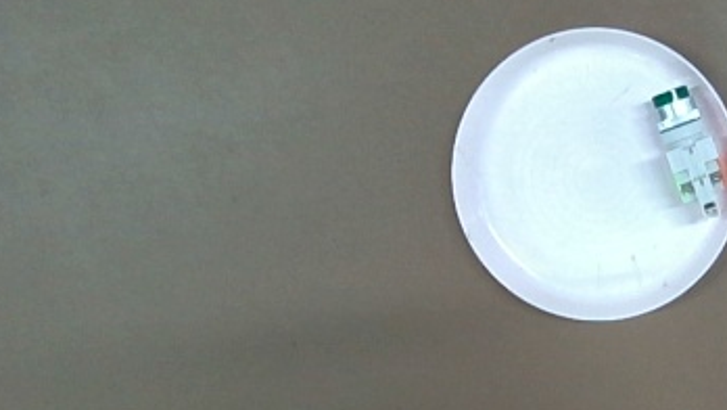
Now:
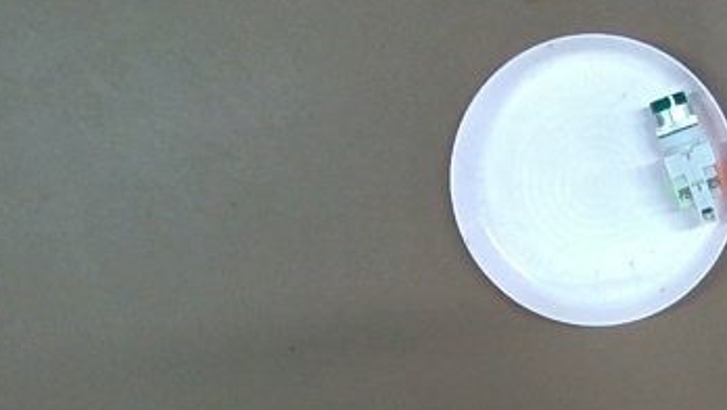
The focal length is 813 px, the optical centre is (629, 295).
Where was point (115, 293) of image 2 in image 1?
[116, 288]
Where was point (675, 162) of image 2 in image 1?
[678, 156]
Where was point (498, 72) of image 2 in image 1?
[499, 66]
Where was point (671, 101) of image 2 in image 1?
[673, 95]
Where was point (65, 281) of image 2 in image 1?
[66, 276]
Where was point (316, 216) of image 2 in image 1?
[317, 211]
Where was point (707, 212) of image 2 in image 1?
[709, 207]
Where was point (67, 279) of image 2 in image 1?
[68, 273]
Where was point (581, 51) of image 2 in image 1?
[584, 45]
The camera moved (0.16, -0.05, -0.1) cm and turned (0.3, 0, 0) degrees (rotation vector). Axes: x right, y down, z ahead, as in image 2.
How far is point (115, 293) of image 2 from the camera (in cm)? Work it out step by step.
Same point in image 1: (116, 288)
Lens distortion: small
Without the rotation = (116, 288) rotated by (-0.3, 0, 0) degrees = (116, 292)
Disparity in x = 116 - 115 = 1 px, too small to triangulate
Depth ≈ 55.1 cm
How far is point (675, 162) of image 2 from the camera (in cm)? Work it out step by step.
Same point in image 1: (678, 156)
Lens distortion: small
Without the rotation = (678, 156) rotated by (-0.3, 0, 0) degrees = (678, 160)
Disparity in x = 678 - 675 = 3 px, too small to triangulate
Depth ≈ 49.3 cm
